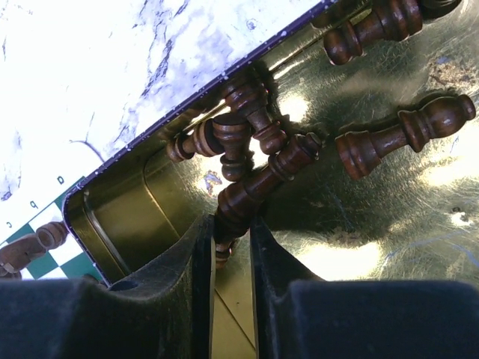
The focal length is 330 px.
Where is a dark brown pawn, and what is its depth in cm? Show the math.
Position in the image: (433, 123)
Endpoints: (398, 111), (416, 152)
Apparent size = sqrt((416 - 398)**2 + (152 - 111)**2) = 45 px
Actual size ~ 1.5 cm
Depth = focal length * actual size / apparent size = 330 * 1.5 / 45 = 11.0 cm
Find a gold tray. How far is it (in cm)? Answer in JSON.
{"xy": [449, 216], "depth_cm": 12.2}
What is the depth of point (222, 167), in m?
0.14
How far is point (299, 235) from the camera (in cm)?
14.8
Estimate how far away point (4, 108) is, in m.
0.19
